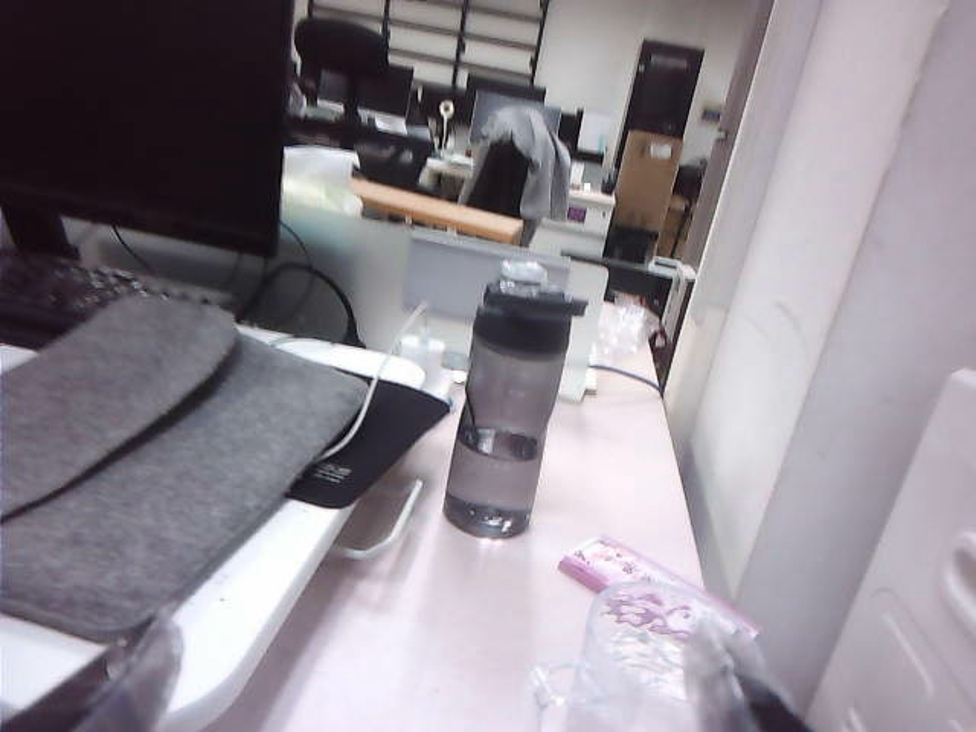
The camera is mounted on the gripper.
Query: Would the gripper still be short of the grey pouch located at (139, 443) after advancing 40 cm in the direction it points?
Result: No
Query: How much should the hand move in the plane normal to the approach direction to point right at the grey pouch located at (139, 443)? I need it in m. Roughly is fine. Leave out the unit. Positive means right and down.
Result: (-0.22, 0.17)
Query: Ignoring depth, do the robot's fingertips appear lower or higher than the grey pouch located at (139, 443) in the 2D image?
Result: Lower
